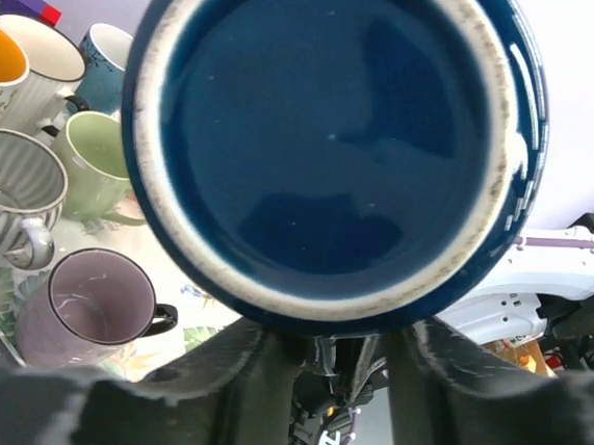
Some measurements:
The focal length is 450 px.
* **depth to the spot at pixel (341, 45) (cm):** 7.4
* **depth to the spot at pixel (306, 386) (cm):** 57.6
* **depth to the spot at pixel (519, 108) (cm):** 6.7
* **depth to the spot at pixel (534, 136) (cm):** 6.9
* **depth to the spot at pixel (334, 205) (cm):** 8.1
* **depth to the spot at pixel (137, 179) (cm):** 8.6
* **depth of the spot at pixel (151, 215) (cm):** 8.6
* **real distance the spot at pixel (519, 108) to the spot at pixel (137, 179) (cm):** 6.7
